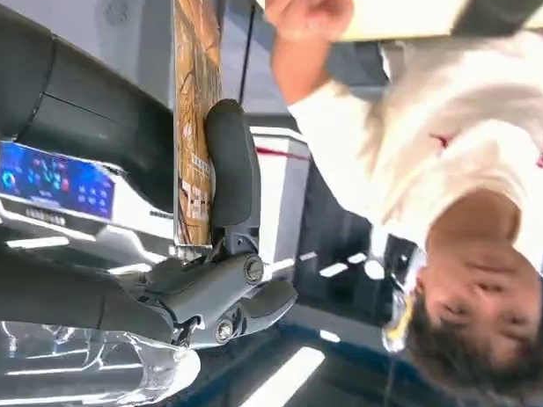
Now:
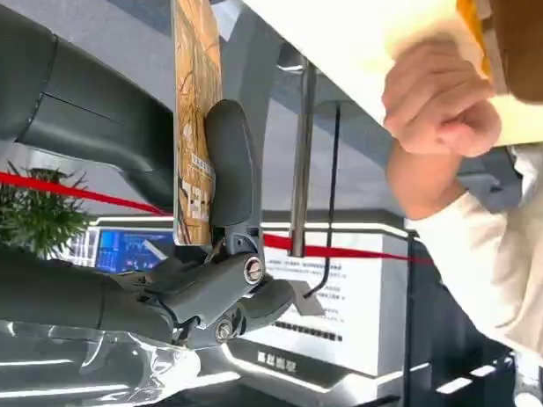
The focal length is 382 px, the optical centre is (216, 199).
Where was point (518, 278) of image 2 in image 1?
[381, 150]
